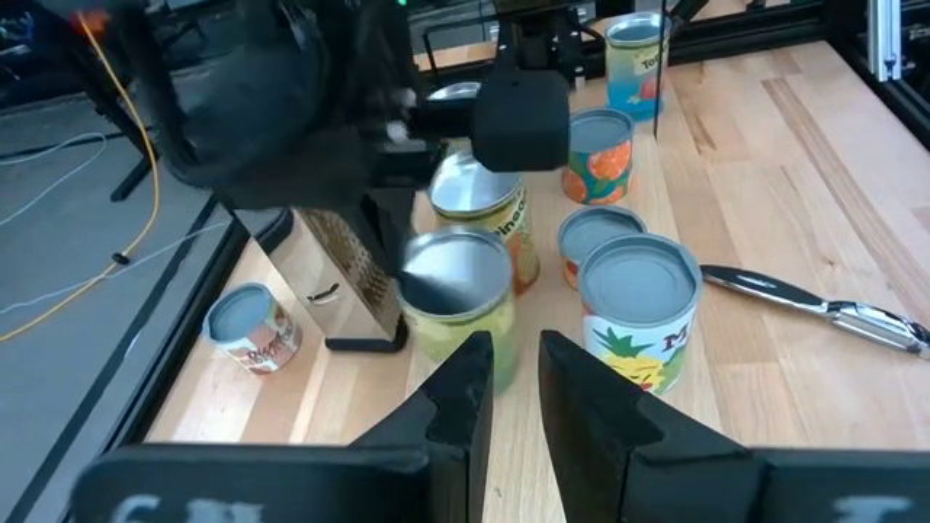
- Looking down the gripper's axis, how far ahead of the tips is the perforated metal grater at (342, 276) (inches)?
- 9.1 inches.
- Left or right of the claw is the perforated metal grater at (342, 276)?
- Left.
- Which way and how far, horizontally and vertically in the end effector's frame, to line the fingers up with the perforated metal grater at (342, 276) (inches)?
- 4.2 inches left, then 2.9 inches down.
